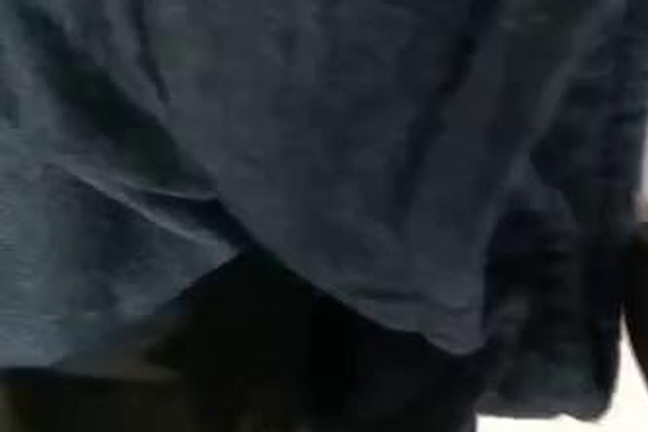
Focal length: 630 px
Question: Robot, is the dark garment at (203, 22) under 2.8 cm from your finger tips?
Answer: no

